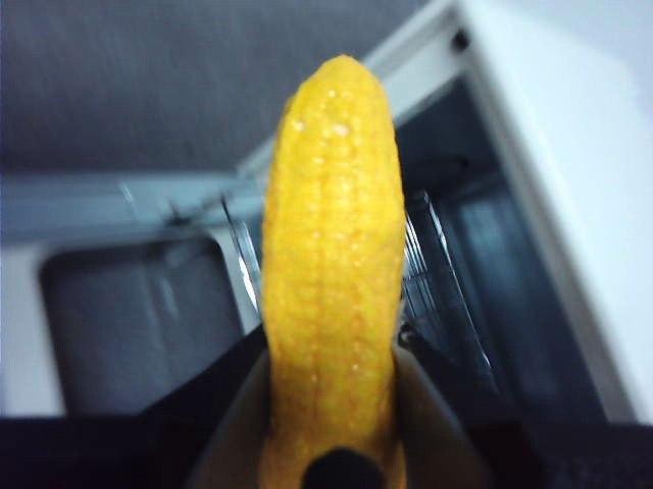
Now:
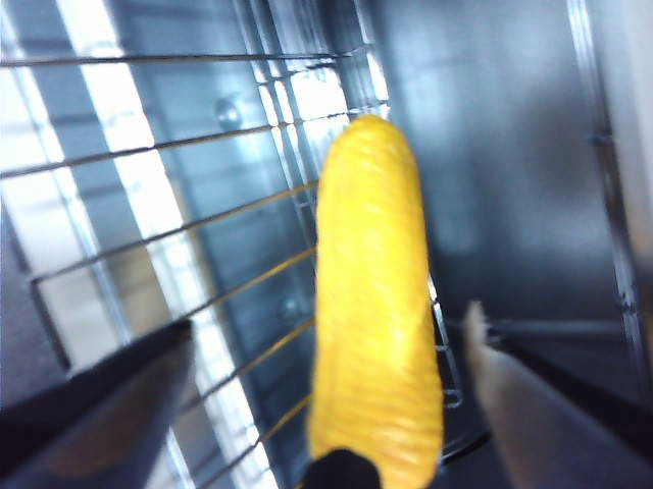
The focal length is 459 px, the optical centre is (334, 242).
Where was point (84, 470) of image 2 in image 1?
on the gripper
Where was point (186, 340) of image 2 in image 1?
on the gripper
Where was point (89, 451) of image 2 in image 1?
on the gripper
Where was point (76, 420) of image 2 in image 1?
on the gripper
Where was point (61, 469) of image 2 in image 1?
on the gripper
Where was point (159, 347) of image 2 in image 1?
on the gripper
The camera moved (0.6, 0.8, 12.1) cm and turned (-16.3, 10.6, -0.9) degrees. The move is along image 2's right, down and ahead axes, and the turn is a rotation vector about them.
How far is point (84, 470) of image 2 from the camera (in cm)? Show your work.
In image 1: it moves with the camera, so can't triangulate
Estimated depth: about 5.3 cm
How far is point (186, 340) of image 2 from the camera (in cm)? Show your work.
In image 1: it moves with the camera, so can't triangulate
Estimated depth: about 9.7 cm
